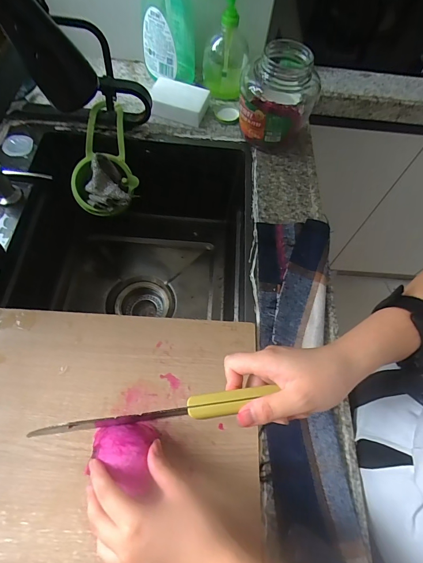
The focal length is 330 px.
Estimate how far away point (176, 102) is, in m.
0.599
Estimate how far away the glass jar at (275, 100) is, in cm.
56.0
